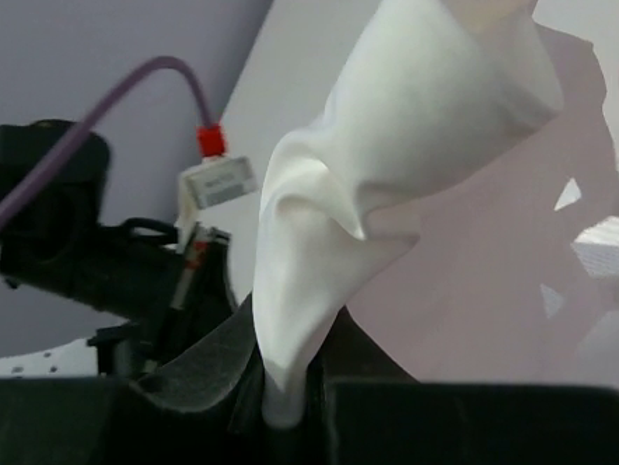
which is nearer, point <551, 441> or point <130, 123>
=> point <551, 441>
Which is more close to camera, point <343, 231> or point <73, 83>?
=> point <343, 231>
Work out whether point <234, 45> or point <284, 109> is the more distant one.
=> point <234, 45>
How far away does point <272, 65> sit from the point where this was shot, in cm? Roughly is fine.
=> around 74 cm
